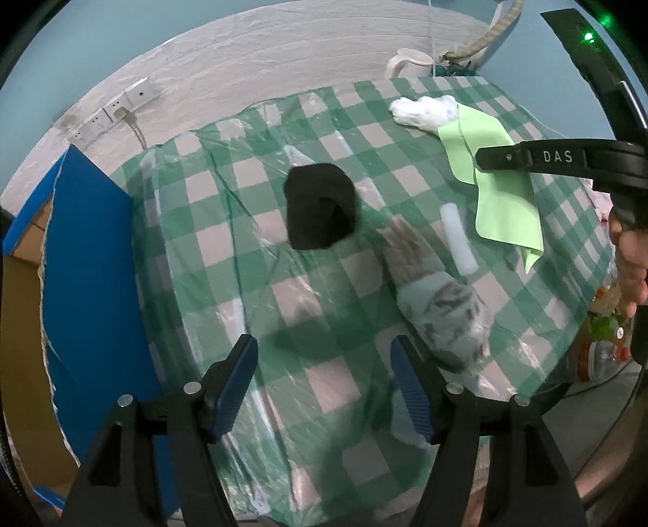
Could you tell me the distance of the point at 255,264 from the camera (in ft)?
0.637

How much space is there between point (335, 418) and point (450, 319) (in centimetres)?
10.6

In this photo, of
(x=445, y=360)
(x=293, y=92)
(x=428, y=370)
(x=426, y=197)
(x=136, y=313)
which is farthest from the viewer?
(x=293, y=92)

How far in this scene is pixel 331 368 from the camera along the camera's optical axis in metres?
0.174

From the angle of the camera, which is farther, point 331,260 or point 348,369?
point 331,260

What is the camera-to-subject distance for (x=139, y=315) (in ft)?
0.583

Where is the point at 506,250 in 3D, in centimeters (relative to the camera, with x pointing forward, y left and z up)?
(21.0, -19.4, 2.4)

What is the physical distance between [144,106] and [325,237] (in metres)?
0.781

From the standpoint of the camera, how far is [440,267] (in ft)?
0.515

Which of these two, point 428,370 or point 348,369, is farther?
point 348,369

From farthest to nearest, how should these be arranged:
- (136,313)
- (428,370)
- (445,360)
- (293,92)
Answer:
(293,92) → (136,313) → (445,360) → (428,370)

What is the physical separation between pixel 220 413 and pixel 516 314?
0.801ft

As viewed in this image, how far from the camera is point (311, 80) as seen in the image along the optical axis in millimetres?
665

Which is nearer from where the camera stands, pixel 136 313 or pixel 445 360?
pixel 445 360

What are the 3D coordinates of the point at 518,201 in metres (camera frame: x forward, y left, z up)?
(0.138, -0.148, 0.054)

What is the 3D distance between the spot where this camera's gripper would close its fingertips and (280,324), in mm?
60

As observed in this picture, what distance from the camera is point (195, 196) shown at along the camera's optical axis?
20.7 cm

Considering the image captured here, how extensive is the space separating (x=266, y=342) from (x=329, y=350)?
0.153ft

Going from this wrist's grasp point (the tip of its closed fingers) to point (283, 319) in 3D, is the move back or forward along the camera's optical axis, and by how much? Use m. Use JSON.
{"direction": "forward", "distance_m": 0.053}

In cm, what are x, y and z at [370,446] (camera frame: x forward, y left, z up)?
(14.7, -3.5, -12.7)

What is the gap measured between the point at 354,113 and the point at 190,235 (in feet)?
0.742

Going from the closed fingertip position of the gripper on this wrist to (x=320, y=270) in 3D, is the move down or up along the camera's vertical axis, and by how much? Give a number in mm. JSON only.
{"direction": "up", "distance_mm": 36}

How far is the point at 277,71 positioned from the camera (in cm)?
59.1

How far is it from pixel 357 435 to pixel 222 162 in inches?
10.78

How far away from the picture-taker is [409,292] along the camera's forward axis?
0.538 ft

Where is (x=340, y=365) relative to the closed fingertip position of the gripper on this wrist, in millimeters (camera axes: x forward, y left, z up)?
(44, -14, -33)

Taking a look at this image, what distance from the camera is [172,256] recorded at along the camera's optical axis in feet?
0.601
